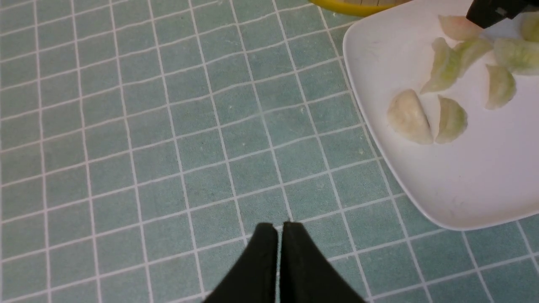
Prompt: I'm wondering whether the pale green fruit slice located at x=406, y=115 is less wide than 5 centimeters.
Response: Yes

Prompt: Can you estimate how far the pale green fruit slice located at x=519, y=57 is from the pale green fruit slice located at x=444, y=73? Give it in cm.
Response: The distance is about 7.4 centimeters.

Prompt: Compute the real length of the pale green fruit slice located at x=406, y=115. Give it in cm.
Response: Estimated 4.9 centimeters.

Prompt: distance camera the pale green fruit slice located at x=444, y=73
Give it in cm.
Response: Its depth is about 36.5 centimeters.

